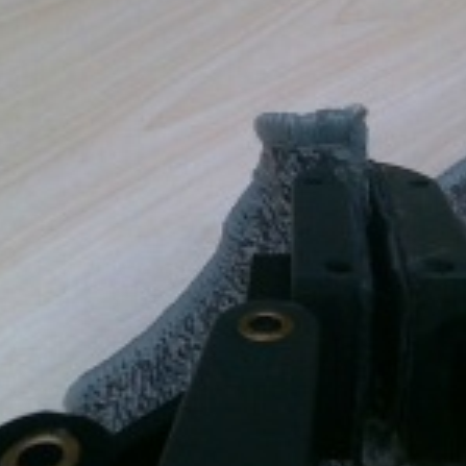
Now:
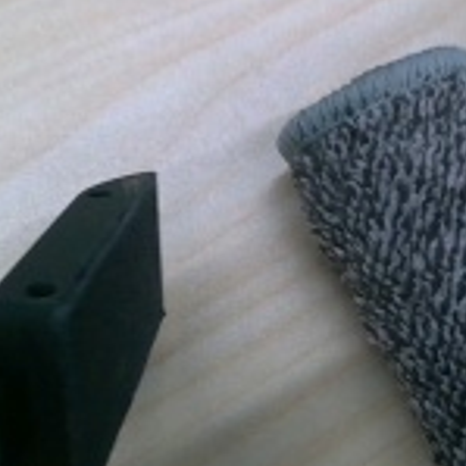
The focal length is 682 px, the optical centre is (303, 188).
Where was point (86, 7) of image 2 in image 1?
[111, 291]
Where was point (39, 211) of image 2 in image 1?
hidden
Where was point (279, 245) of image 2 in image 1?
hidden
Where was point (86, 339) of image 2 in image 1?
on the gripper
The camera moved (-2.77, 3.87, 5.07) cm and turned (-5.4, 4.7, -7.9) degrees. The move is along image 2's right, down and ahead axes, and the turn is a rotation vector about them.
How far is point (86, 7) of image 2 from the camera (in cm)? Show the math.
Match in image 1: (111, 291)
Lens distortion: small
Without the rotation = (111, 291) rotated by (5.4, -4.7, 7.9) degrees = (43, 196)
Disparity in y = 196 - 7 = 189 px
Pixels from centre = 196 - 188 = 8 px
Depth = (focal length * move down - pixels from centre * move ahead) / disparity = (682 * 3.87 - 8 * 5.07) / 189 = (2639.34 - 40.56) / 189 = 2598.78 / 189 = 13.8 cm
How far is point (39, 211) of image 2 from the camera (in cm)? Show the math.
Match in image 1: hidden, so can't triangulate
Depth by eye ≈ 12.0 cm
